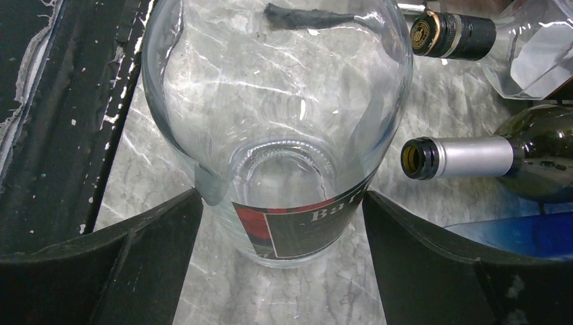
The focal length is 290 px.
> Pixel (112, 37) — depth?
0.228 m
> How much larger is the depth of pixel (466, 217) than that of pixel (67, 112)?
0.041 m
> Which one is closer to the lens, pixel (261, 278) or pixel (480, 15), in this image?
pixel (261, 278)
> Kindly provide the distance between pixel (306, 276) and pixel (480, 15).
0.297 m
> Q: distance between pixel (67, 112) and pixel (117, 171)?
0.058 m
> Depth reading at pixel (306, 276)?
0.229 m
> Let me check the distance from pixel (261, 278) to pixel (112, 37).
0.221 m
